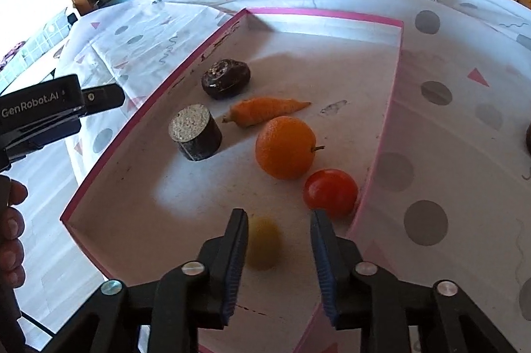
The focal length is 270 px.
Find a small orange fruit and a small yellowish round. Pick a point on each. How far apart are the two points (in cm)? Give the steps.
Small orange fruit: pixel (285, 147), depth ≈ 15.6 cm
Small yellowish round: pixel (263, 251), depth ≈ 14.6 cm
Difference in the image plane ≈ 6.0 cm
Depth difference = 15.6 - 14.6 = 1.0 cm
Straight-line distance = √(difference in the image plane² + depth difference²) = √(6.0² + 1.0²) = 6.1 cm
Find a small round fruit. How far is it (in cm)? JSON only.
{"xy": [330, 189], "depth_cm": 14.4}
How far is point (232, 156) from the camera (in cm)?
19.6
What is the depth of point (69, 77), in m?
0.11
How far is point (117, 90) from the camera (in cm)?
17.2
